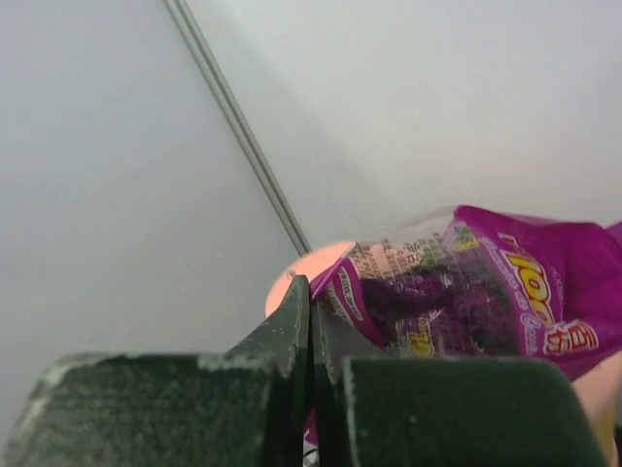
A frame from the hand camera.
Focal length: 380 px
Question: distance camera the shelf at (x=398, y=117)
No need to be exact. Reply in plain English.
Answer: The image puts the shelf at (x=398, y=117) at a depth of 505 millimeters.

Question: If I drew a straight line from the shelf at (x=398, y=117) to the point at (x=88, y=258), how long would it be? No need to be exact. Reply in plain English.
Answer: Going straight from the shelf at (x=398, y=117) to the point at (x=88, y=258) covers 619 millimeters.

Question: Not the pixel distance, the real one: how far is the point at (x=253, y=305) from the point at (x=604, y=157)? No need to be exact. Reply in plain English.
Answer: The straight-line distance between the point at (x=253, y=305) and the point at (x=604, y=157) is 789 millimeters.

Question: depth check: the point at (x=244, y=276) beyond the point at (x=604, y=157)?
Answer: yep

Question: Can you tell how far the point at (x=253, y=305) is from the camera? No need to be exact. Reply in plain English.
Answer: Along the camera's viewing axis, the point at (x=253, y=305) is 968 millimeters out.

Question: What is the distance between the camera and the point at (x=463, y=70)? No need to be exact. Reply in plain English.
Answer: The range from the camera to the point at (x=463, y=70) is 403 millimeters.

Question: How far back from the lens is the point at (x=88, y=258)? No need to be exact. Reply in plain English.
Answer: Measured from the camera, the point at (x=88, y=258) is 723 millimeters away.

